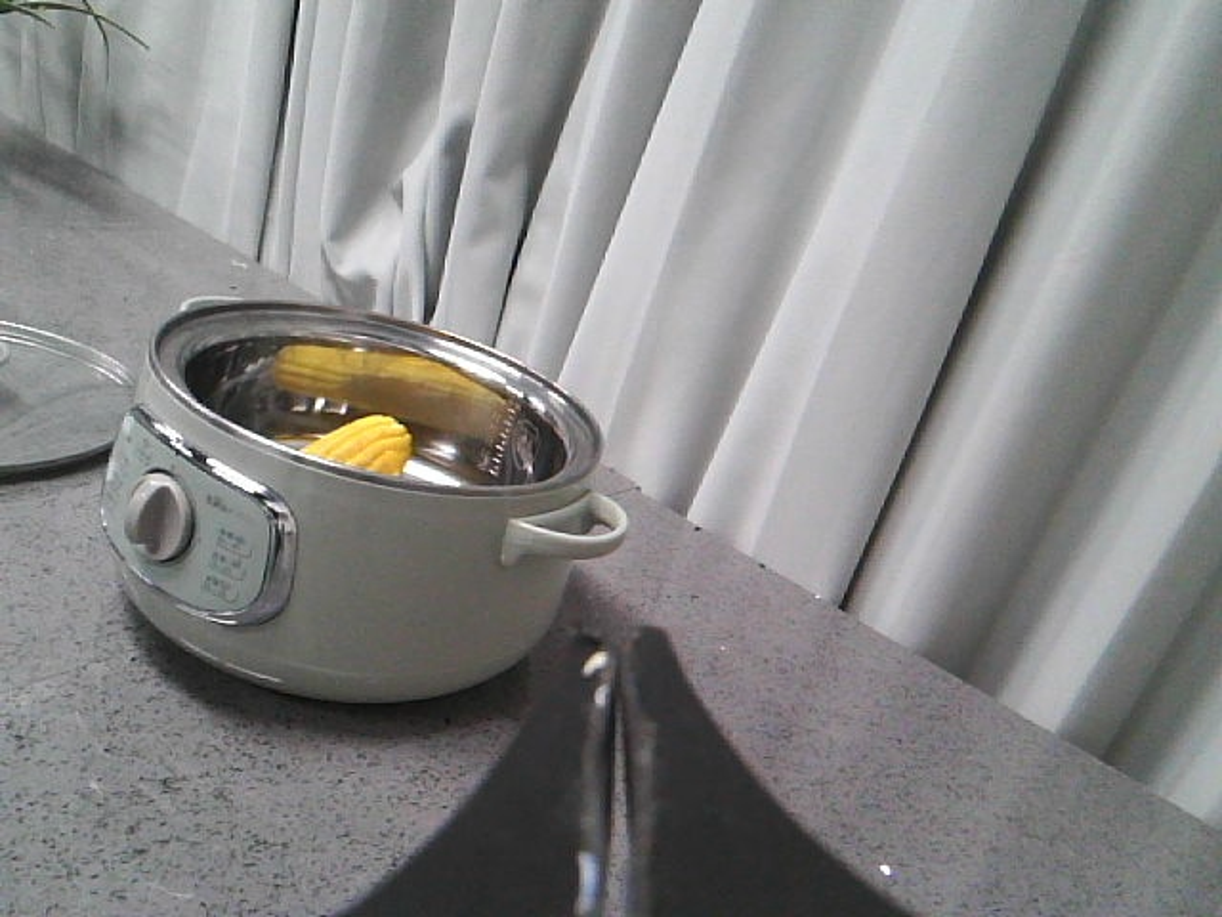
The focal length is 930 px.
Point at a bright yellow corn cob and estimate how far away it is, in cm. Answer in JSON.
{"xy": [409, 386], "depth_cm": 60.5}
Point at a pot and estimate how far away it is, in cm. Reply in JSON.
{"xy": [319, 577], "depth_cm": 40.8}
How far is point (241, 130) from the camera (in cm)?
110.1
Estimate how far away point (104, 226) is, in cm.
103.5
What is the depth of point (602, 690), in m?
0.094
